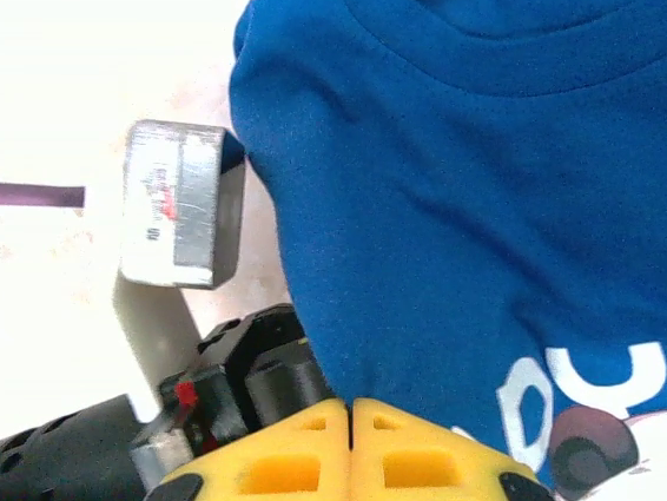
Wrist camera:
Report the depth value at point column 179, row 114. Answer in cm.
26.5 cm
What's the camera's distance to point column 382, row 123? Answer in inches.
6.0 in
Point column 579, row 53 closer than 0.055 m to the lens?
no
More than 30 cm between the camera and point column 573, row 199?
no
